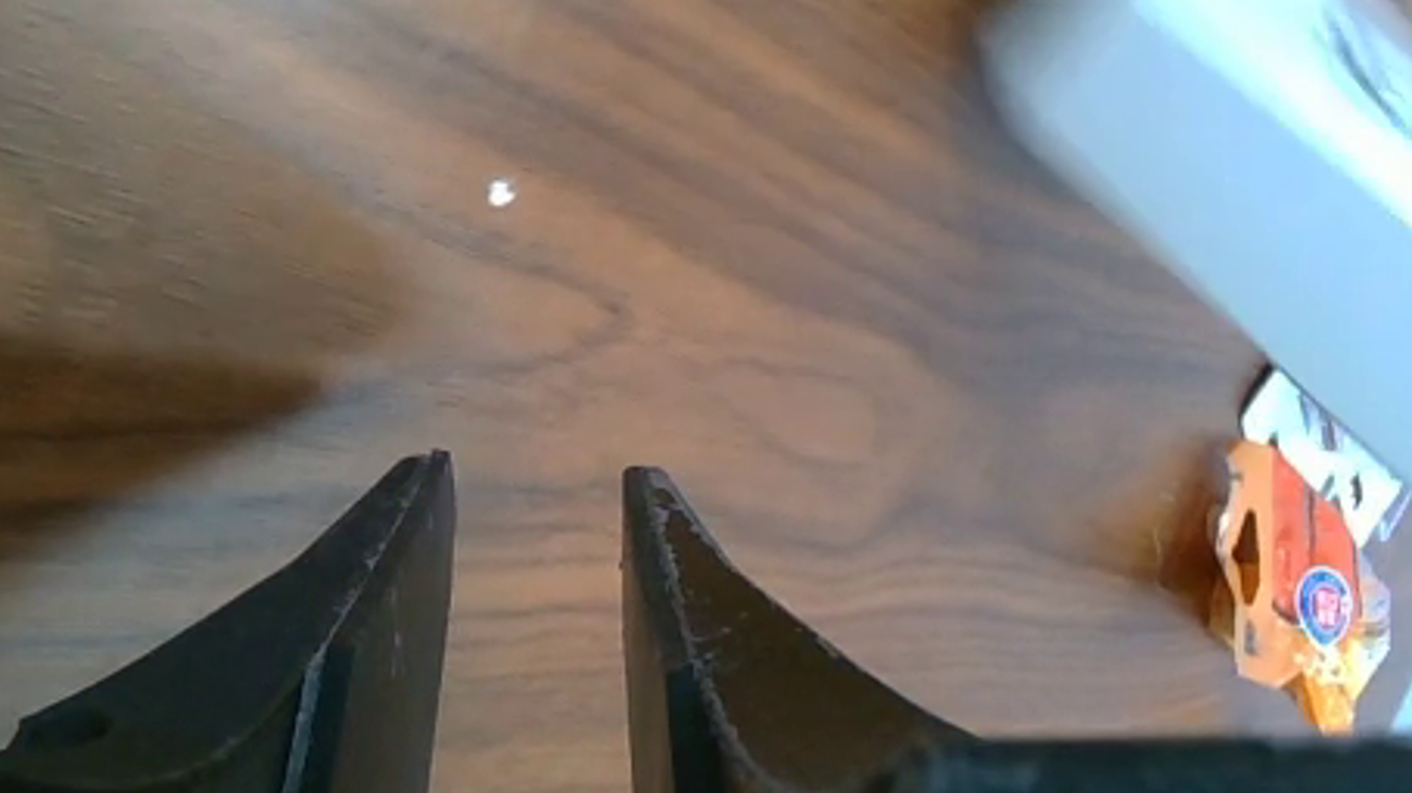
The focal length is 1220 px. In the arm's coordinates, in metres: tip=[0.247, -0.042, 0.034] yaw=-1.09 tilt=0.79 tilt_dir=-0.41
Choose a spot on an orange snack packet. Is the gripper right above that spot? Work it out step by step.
Orange snack packet: at (1298, 601)
Going straight down, the gripper lands at: (413, 402)
Error right in the image ≈ 0.287 m
Error up in the image ≈ -0.148 m
Image right, in the arm's axes = (cos(yaw), sin(yaw)) = (cos(-1.09), sin(-1.09)) = (0.462, -0.887)
Image up, in the arm's axes = (-sin(yaw), cos(yaw)) = (0.887, 0.462)
Move = error right * image right + error up * image up = 0.287 * (0.462, -0.887) + (-0.148) * (0.887, 0.462) = (0.001, -0.323) m
Target = tip + move = (0.247, -0.042) + (0.001, -0.323) = (0.248, -0.365) m
Distance to move = sqrt(0.001^2 + (-0.323)^2) = 0.323 m
Lined up (within 0.02 m)? 0.323 >= 0.02, so no
